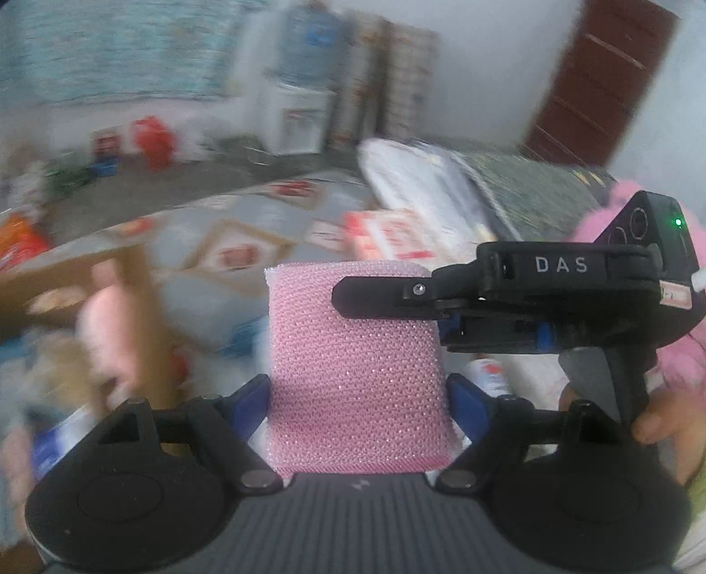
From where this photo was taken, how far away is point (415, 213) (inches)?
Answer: 20.3
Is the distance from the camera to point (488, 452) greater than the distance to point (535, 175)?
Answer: No.
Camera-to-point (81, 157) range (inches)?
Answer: 49.3
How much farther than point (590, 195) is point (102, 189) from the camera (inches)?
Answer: 20.2
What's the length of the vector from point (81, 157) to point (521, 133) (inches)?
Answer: 125.0
